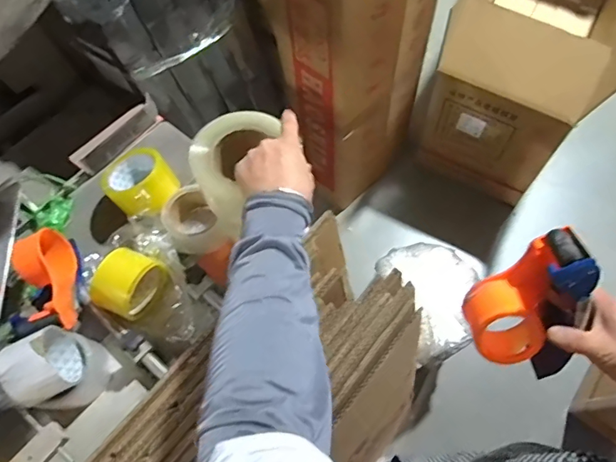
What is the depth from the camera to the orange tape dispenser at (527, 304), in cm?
47.7
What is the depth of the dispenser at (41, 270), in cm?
64.8
